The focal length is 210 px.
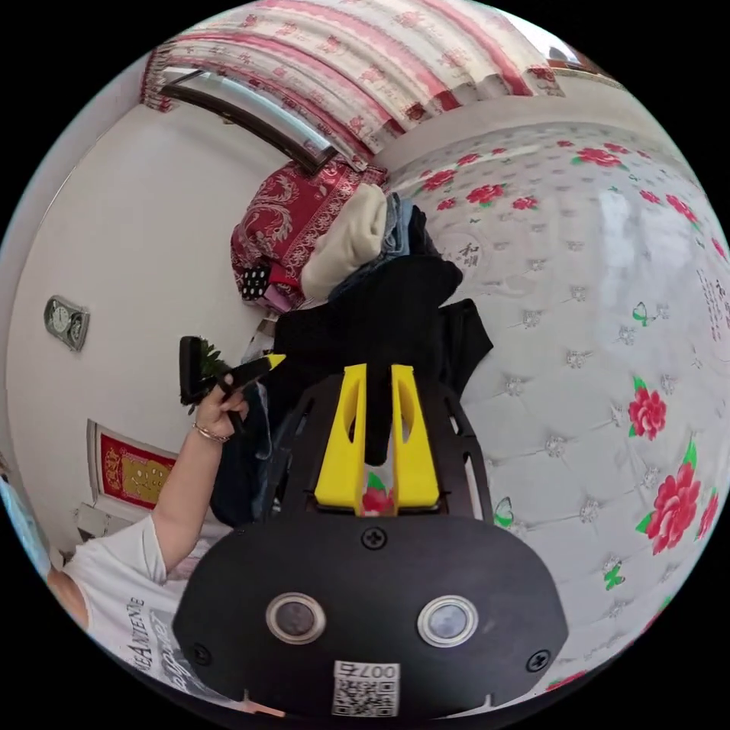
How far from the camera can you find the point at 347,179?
110.6 centimetres

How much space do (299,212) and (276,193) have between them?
0.19 metres

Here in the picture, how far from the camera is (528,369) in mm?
292

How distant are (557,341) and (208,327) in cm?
166.7

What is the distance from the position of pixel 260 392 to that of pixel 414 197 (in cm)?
105.8

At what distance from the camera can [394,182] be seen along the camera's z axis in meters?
1.08

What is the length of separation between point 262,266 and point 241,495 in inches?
46.39

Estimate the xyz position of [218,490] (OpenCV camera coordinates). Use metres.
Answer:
(-0.458, 0.384, 0.501)

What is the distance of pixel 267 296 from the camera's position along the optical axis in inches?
43.27

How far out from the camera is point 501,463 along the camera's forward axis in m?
0.26

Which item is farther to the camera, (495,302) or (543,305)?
(495,302)

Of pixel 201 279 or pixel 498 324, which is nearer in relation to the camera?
pixel 498 324

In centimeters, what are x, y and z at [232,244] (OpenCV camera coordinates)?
(-91.7, -84.0, 119.3)

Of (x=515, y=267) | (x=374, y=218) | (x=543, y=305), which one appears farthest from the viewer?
(x=374, y=218)

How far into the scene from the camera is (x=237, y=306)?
1.35 meters

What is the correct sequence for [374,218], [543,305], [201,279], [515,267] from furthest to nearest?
1. [201,279]
2. [374,218]
3. [515,267]
4. [543,305]

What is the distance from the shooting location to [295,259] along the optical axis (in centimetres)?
106.7

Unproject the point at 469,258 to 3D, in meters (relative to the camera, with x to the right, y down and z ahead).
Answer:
(0.265, -0.273, 0.473)

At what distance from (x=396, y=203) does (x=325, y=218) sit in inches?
32.93

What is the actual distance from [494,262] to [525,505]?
0.49m

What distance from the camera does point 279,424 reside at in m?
0.56

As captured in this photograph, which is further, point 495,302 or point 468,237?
point 468,237

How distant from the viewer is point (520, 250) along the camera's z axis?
37.4 cm
